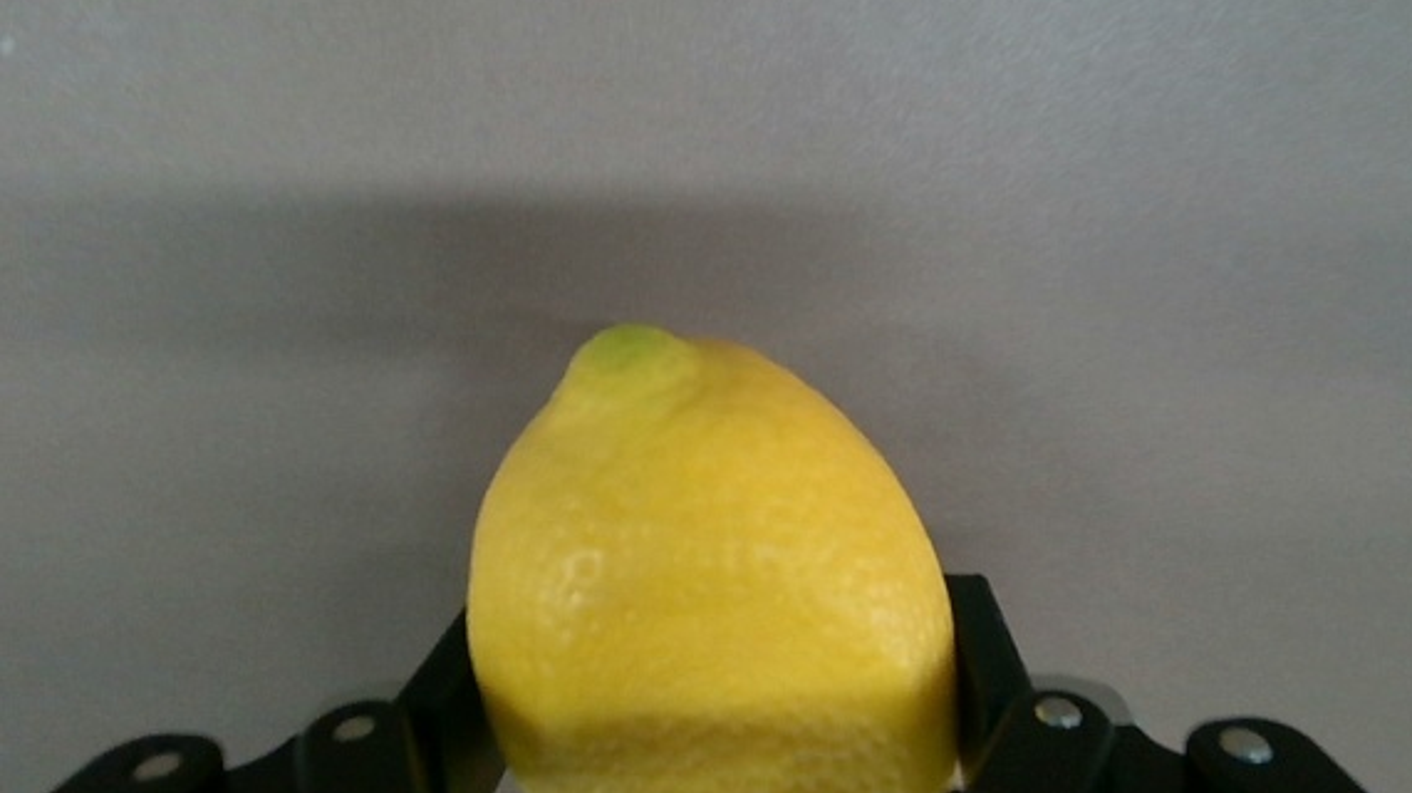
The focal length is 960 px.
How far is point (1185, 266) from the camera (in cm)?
18.1
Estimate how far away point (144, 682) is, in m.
0.182
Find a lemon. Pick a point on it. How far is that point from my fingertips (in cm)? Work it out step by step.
Where the fingertips would meet: at (735, 613), depth ≈ 16.4 cm
Lemon: at (712, 618), depth ≈ 11.2 cm
Forward = object depth - fingertip depth = 11.2 - 16.4 = -5.2 cm
Right of the fingertips ≈ 0.1 cm
Down from the fingertips ≈ -1.8 cm
Distance = sqrt(forward^2 + right^2 + down^2) = sqrt((-5.2)^2 + 0.1^2 + (-1.8)^2) = 5.5 cm
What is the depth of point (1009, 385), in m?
0.182
